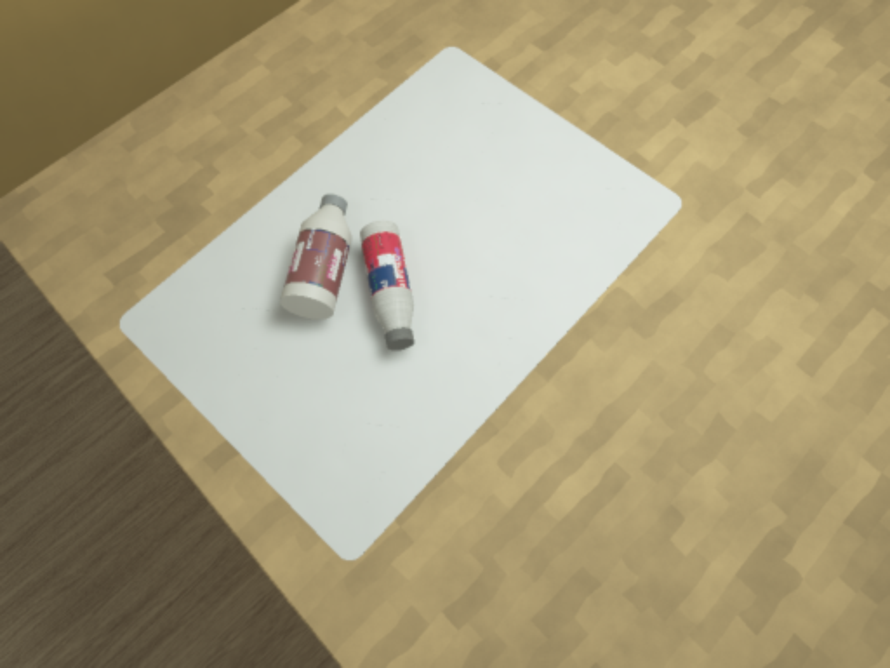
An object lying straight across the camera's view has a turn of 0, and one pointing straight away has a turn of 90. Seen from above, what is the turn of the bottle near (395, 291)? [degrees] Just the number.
78
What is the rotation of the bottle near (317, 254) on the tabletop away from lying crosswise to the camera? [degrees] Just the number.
81
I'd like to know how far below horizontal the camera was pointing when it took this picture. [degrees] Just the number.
67
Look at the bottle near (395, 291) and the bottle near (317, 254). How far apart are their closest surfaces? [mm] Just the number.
9
